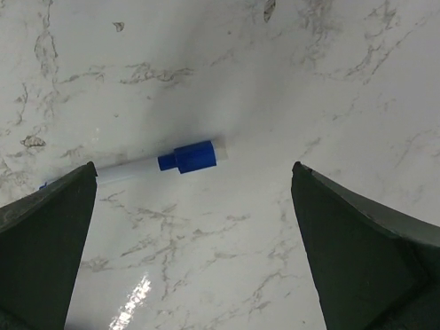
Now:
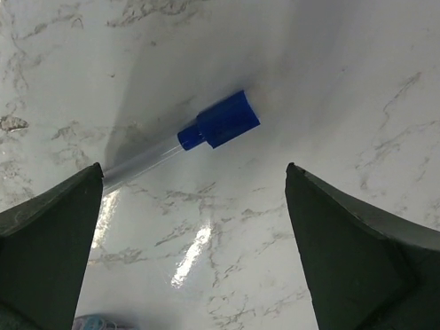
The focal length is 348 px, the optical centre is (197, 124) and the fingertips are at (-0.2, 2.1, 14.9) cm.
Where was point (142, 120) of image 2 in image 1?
[131, 150]
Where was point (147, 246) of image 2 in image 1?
[114, 256]
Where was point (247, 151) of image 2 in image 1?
[203, 182]
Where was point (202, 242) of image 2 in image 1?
[159, 256]
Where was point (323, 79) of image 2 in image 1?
[260, 138]
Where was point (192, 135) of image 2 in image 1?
[168, 160]
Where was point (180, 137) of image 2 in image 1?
[159, 160]
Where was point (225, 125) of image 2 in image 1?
[193, 158]
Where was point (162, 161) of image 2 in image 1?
[142, 179]
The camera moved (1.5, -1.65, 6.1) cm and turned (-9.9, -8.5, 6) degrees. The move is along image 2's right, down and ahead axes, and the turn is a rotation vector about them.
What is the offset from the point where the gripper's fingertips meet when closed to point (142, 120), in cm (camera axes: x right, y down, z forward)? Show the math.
Match in image 1: (131, 150)
Lens distortion: small
Without the rotation = (131, 150) rotated by (9.9, 8.5, -6) degrees = (183, 94)
Shift in x = 183 - 142 = 41 px
Pixels from centre = 183 - 197 = -14 px
Depth = (focal length * move right - pixels from centre * move ahead) / shift = (348 * 1.5 - (-14) * 6.1) / 41 = (522 - (-85.4)) / 41 = 607.4 / 41 = 14.8 cm
Right of the camera = (x - centre x) * depth / focal length = (142 - 197) * 14.8 / 348 = -2.3 cm
Down from the camera = (y - centre y) * depth / focal length = (120 - 124) * 14.8 / 348 = -0.2 cm
Offset = (right, down, depth) - fingertips = (-2.3, -0.2, 14.8) - (-0.2, 2.1, 14.9) = (-2.1, -2.3, -0.1) cm
Between the fingers? no
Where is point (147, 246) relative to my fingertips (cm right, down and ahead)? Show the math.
Match in image 1: (114, 256)
Lens distortion: small
Without the rotation = (114, 256) rotated by (9.9, 8.5, -6) degrees = (180, 194)
Shift in y = 194 - 246 = -52 px
Pixels from centre = 194 - 124 = 70 px
Depth = (focal length * move down - pixels from centre * move ahead) / shift = (348 * (-1.65) - 70 * 6.1) / (-52) = (-574.2 - 427) / (-52) = -1001.2 / (-52) = 19.3 cm
Right of the camera = (x - centre x) * depth / focal length = (147 - 197) * 19.3 / 348 = -2.8 cm
Down from the camera = (y - centre y) * depth / focal length = (246 - 124) * 19.3 / 348 = 6.8 cm
Offset = (right, down, depth) - fingertips = (-2.8, 6.8, 19.3) - (-0.2, 2.1, 14.9) = (-2.6, 4.7, 4.4) cm
Between the fingers? no
